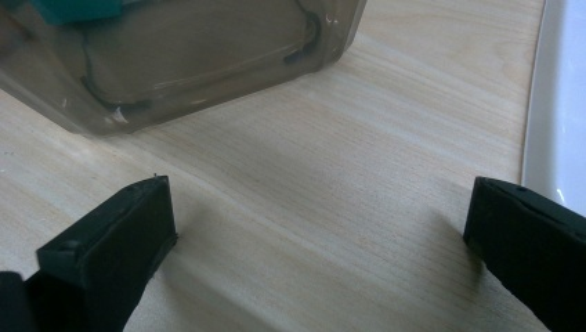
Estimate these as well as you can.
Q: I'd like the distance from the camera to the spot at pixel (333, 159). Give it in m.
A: about 0.111 meters
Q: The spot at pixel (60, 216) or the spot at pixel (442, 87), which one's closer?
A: the spot at pixel (60, 216)
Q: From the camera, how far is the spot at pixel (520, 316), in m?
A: about 0.087 meters
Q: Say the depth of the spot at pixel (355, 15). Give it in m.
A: about 0.145 meters
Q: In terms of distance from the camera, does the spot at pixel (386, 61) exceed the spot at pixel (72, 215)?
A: yes
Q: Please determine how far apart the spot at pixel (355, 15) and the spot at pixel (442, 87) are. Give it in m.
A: about 0.055 meters
